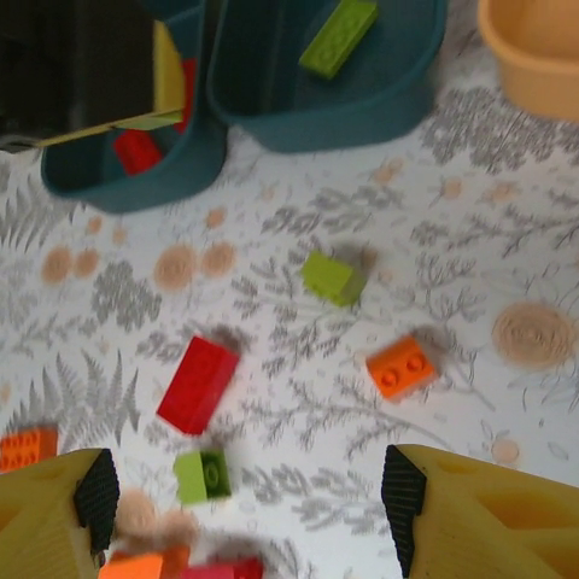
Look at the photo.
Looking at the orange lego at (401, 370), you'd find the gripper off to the left in this shot.
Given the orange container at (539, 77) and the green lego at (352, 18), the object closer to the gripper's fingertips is the orange container.
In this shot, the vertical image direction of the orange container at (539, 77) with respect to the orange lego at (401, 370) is up.
